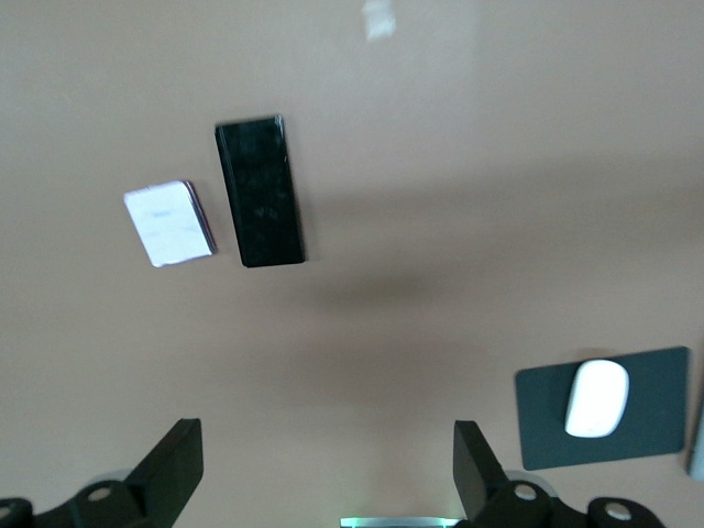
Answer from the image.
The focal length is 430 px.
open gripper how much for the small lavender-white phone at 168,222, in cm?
7.7 centimetres
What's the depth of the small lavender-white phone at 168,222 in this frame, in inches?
18.2 inches
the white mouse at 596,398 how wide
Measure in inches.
2.5 inches
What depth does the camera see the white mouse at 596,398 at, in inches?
19.9 inches
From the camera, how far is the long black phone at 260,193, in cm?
45.5 centimetres
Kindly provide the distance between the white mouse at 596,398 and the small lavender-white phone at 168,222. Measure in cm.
53.5 centimetres
